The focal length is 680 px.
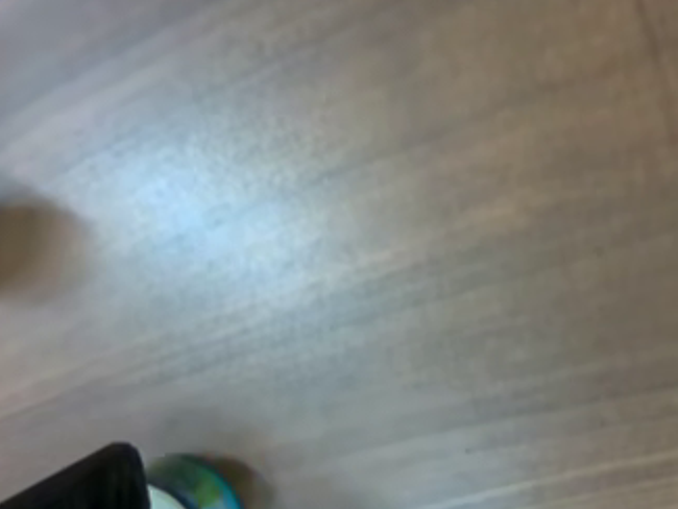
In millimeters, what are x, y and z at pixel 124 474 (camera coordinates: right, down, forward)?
(-28, 29, 97)

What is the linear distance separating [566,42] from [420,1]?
68mm

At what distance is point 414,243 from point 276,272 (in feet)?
0.25

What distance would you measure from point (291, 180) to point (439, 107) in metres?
0.08

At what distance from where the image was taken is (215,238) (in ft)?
1.20

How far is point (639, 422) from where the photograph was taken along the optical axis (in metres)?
0.29

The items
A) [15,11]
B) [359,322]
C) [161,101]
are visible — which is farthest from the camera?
[15,11]

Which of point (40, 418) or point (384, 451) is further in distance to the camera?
point (40, 418)

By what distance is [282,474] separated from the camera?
1.229 feet

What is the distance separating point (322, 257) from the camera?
1.120ft

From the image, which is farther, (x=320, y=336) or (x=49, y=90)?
(x=49, y=90)

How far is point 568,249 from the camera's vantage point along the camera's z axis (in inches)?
11.36

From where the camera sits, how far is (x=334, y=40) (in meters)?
0.32

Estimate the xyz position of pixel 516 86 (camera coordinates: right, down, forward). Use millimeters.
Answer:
(78, -73, 286)

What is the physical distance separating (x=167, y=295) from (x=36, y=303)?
0.298 ft

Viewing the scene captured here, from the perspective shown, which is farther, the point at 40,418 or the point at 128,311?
the point at 40,418

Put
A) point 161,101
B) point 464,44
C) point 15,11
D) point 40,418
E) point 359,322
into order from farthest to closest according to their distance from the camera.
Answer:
1. point 40,418
2. point 15,11
3. point 161,101
4. point 359,322
5. point 464,44

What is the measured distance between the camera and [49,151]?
401 millimetres

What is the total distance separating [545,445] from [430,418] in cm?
5.7

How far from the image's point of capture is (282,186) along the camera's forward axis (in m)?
0.34

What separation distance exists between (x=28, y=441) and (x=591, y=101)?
0.38 meters

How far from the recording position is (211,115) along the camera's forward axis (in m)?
0.35

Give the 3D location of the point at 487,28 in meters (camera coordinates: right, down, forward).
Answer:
(0.065, -0.099, 0.287)
